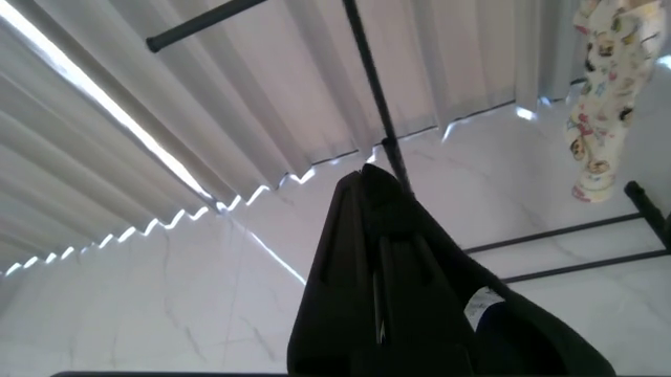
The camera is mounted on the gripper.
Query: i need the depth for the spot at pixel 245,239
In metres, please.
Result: 1.70 m
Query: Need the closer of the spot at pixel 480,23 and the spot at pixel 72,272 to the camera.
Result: The spot at pixel 480,23
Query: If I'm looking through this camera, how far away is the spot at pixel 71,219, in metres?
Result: 1.91 m
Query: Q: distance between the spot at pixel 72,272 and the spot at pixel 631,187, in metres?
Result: 2.78 m
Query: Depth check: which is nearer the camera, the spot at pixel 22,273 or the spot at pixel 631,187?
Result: The spot at pixel 631,187
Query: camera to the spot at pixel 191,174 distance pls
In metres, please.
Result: 1.69 m
